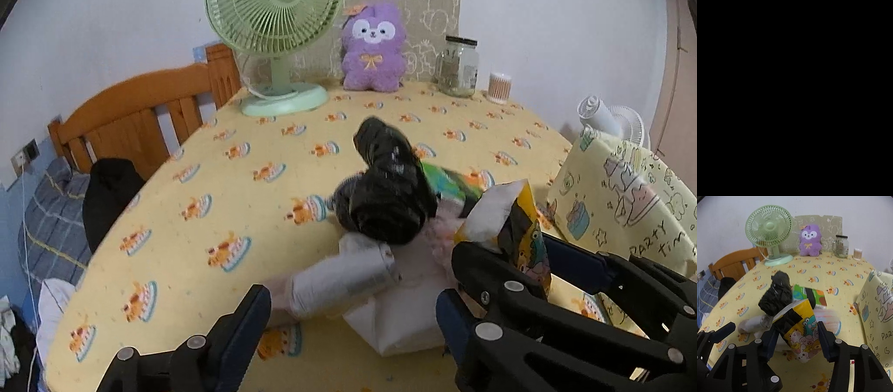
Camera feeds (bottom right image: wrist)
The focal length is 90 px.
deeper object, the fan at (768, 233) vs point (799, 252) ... point (799, 252)
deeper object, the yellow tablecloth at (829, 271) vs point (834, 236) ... point (834, 236)
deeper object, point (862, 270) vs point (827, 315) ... point (862, 270)
